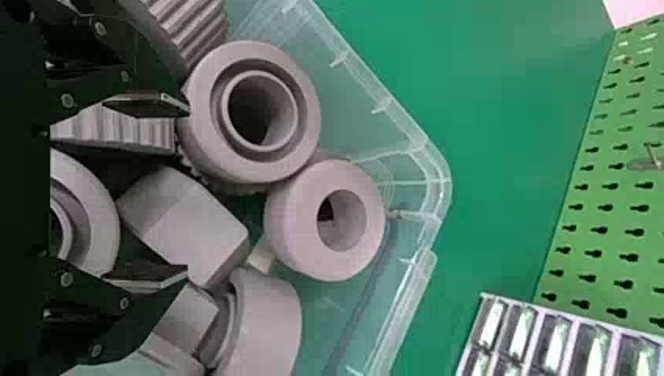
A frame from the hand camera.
- distance camera the spot at column 381, row 133
Give it in cm. Tell me briefly.
- The camera is 28.7 cm from the spot at column 381, row 133.
- From the spot at column 489, row 249, how far is the spot at column 561, row 184? Give it in cm. Tell me briefly.
- 28.5 cm or so.
- Find the distance between the spot at column 561, row 184 and the camera. Give it in cm. Tell me briefly.
- About 70.6 cm from the camera.
- Determine the distance from the spot at column 592, row 321 to the spot at column 436, row 304. Give it in cm. Tell me briefly.
- roughly 18.9 cm
- what is distance between the spot at column 494, row 121 and the spot at column 617, row 289
Give it in cm. Tell me briefly.
- I'd say 34.0 cm.
- The spot at column 592, row 321 and the spot at column 494, row 121: which is further from the camera? Tell me briefly.
- The spot at column 494, row 121, by depth.
- Does the spot at column 489, row 249 lie beyond 30 cm of the camera?
- Yes
- Quick one: depth of the spot at column 436, row 304? Give it in cm. Tell me briefly.
- Maybe 49.0 cm.
